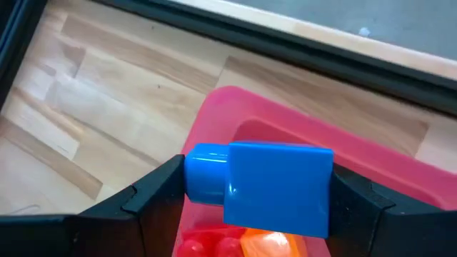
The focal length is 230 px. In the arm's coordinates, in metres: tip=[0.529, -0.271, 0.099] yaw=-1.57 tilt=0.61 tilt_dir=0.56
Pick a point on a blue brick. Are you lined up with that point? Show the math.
Blue brick: at (268, 187)
Going straight down, the gripper lands at: (250, 167)
Offset right in the picture: about 0.012 m
Offset up in the picture: about -0.006 m
Picture right, in the arm's axes = (cos(yaw), sin(yaw)) = (cos(-1.57), sin(-1.57)) = (0.001, -1.000)
Picture up, in the arm's axes = (-sin(yaw), cos(yaw)) = (1.000, 0.001)
Move = offset right * picture right + offset up * picture up = 0.012 * (0.001, -1.000) + (-0.006) * (1.000, 0.001) = (-0.006, -0.012) m
Goal = tip + move = (0.529, -0.271) + (-0.006, -0.012) = (0.523, -0.283) m
Distance to move = sqrt((-0.006)^2 + (-0.012)^2) = 0.013 m
Lined up (within 0.02 m)? 0.013 < 0.02, so yes
